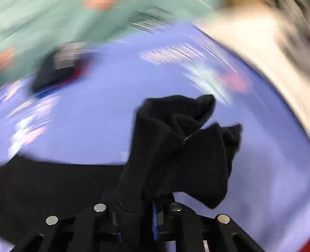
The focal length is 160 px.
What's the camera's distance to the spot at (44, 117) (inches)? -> 15.7 inches.
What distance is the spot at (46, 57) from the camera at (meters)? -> 0.466 meters.
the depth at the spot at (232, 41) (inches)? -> 16.4 inches.
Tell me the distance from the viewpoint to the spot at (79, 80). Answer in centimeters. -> 46.8 centimeters.
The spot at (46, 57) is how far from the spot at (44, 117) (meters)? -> 0.273 meters.
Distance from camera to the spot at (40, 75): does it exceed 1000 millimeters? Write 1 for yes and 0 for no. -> 0
